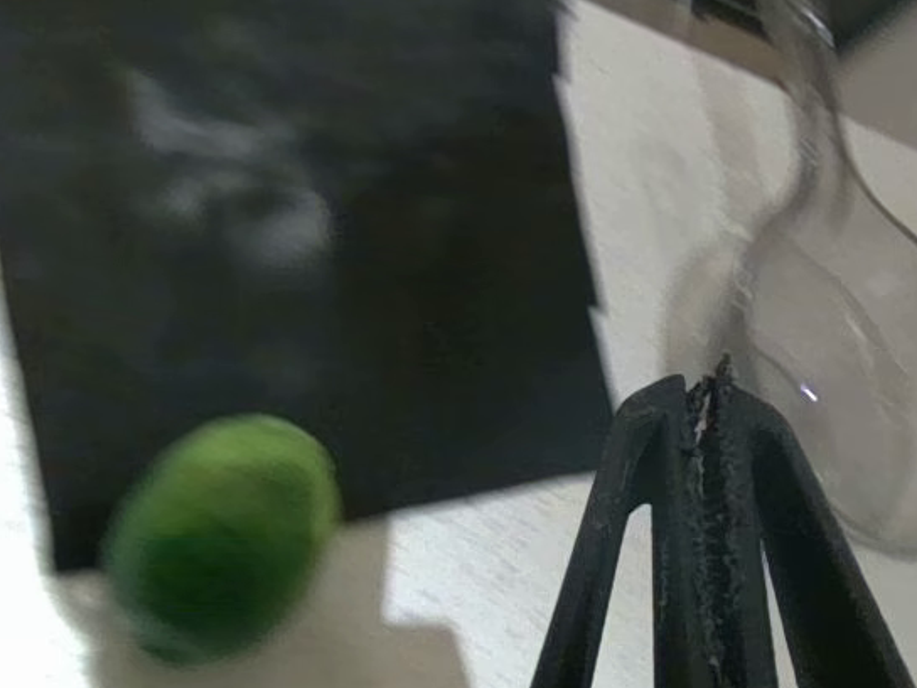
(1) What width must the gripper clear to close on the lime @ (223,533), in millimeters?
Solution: The estimated width of the lime @ (223,533) is 77 millimeters.
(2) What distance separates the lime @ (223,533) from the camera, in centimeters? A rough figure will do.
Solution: The lime @ (223,533) lies at roughly 30 centimeters from the camera.
